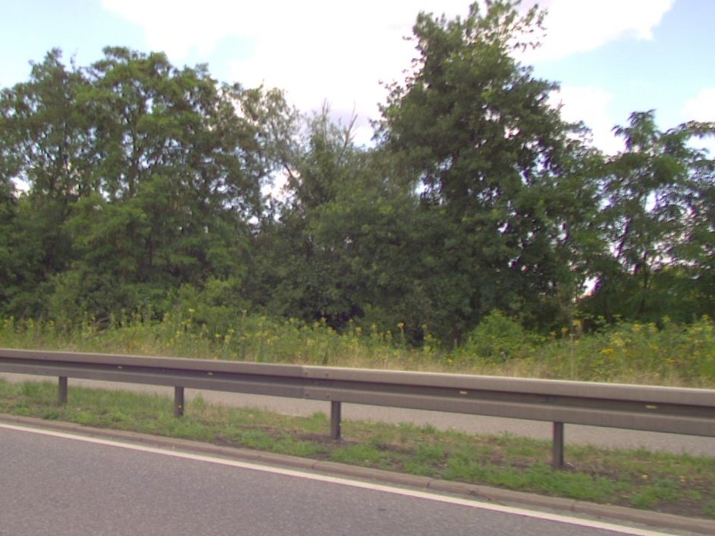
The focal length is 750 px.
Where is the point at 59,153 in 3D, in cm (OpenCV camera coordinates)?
(-1276, -482, 3078)

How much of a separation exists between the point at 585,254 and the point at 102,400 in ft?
42.1

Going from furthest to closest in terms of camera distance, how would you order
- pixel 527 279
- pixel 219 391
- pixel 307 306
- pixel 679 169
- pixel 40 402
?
pixel 307 306, pixel 527 279, pixel 679 169, pixel 40 402, pixel 219 391

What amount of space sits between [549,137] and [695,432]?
19172 mm

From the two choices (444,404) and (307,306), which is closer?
(444,404)

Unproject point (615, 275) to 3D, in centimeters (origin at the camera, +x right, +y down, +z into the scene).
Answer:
(618, 21, 2015)

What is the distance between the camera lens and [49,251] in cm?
2956

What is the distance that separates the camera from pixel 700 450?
25.8 feet

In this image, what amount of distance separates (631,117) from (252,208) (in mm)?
15277

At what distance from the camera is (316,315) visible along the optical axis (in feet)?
87.0

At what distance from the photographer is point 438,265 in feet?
66.5

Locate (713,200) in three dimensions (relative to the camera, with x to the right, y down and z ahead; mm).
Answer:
(8290, -1532, 20103)

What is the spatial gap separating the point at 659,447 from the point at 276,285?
66.1ft

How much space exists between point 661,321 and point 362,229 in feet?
24.4

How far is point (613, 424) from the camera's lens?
18.6ft

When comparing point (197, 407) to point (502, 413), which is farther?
point (197, 407)

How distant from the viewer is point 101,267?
2847 centimetres

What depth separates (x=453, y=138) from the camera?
20940 millimetres

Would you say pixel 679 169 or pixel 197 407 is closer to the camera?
pixel 197 407

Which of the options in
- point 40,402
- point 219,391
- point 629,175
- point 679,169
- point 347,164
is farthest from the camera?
point 347,164

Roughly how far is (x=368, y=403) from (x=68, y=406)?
439 cm

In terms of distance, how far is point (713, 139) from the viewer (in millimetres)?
21655

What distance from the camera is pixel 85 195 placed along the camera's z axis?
30.0 meters
